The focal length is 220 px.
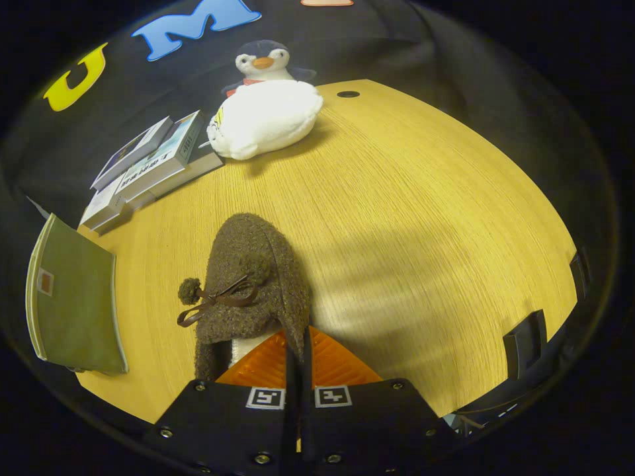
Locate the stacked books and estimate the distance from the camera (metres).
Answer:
[154, 165], 0.269 metres

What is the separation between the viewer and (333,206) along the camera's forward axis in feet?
0.762

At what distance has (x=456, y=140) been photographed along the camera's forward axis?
9.52 inches

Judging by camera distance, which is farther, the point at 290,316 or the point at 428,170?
the point at 428,170

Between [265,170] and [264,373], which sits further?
[265,170]

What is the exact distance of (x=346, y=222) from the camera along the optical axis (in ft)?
0.718

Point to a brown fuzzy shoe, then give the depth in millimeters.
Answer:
[254,285], 139 millimeters

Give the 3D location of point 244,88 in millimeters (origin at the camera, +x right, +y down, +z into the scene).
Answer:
(-103, -264, 239)

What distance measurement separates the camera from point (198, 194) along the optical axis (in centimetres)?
29.7

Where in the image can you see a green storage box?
(71, 298)

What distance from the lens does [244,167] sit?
0.993 feet

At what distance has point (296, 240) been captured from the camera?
221mm

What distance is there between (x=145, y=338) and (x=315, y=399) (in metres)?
0.290

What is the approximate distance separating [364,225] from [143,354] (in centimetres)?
35.3

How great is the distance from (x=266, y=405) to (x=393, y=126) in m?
0.377

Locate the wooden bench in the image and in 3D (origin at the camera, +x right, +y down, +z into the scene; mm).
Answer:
(432, 218), at (118, -24, 199)

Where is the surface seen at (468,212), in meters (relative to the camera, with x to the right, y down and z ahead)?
(0.164, -0.033, 0.192)

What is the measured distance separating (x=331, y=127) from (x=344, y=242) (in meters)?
0.236

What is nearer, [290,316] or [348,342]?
[290,316]

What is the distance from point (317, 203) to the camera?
0.786 ft

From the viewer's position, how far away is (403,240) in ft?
0.644
